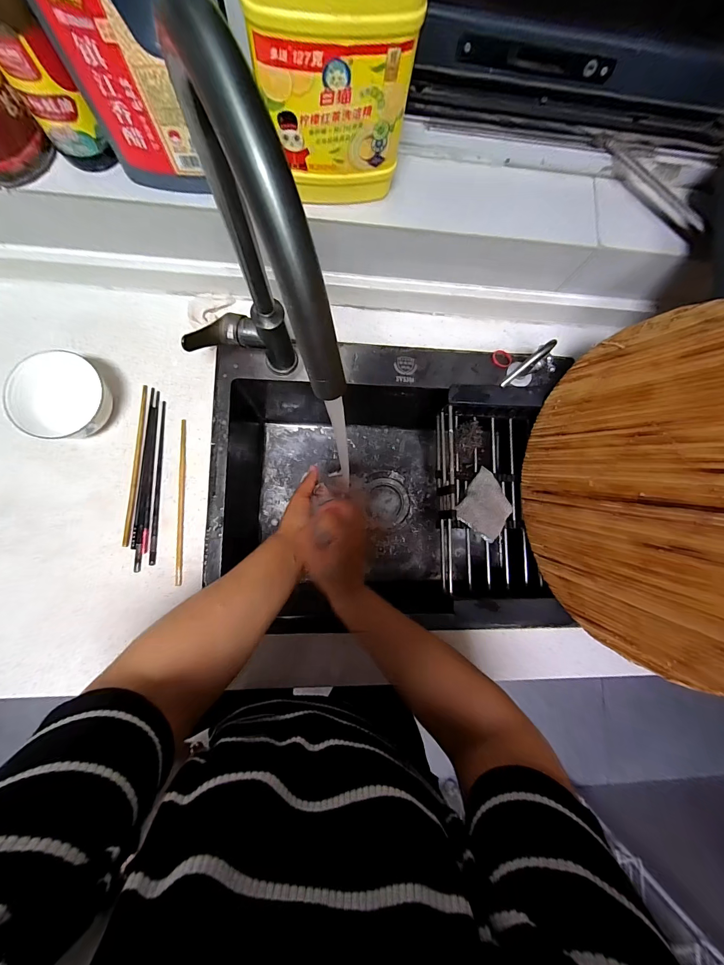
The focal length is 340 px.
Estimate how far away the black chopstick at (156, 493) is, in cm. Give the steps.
Edges: (162, 401), (152, 565)
Real size ≈ 23.4 cm
Size in pixels = √((162 − 152)² + (565 − 401)²) = 164 px
Distance = focal length × real size ÷ size in pixels = 340 × 23.4 ÷ 164 = 48.5 cm
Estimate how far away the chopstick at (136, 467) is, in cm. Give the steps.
Edges: (147, 385), (125, 548)
Real size ≈ 23.7 cm
Size in pixels = √((147 − 125)² + (548 − 385)²) = 164 px
Distance = focal length × real size ÷ size in pixels = 340 × 23.7 ÷ 164 = 49.1 cm
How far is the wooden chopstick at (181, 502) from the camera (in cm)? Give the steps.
Edges: (184, 419), (178, 586)
Real size ≈ 23.7 cm
Size in pixels = √((184 − 178)² + (586 − 419)²) = 167 px
Distance = focal length × real size ÷ size in pixels = 340 × 23.7 ÷ 167 = 48.3 cm
